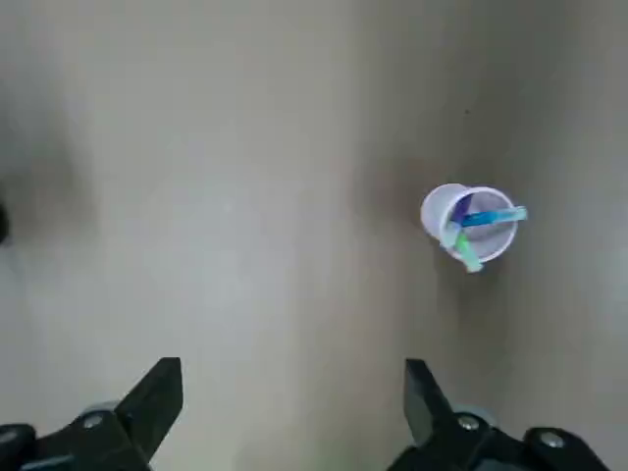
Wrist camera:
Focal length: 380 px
Which way is the blue pen @ column 483, row 218, left or right of the gripper jaws?
Options: left | right
right

How much distance separates the camera from the blue pen @ column 483, row 218?
Options: 46 centimeters | 150 centimeters | 83 centimeters
46 centimeters

In the gripper's own frame, what's the up/down move from the current aim to the blue pen @ column 483, row 218?
Options: 4 centimeters down | 4 centimeters up
4 centimeters up

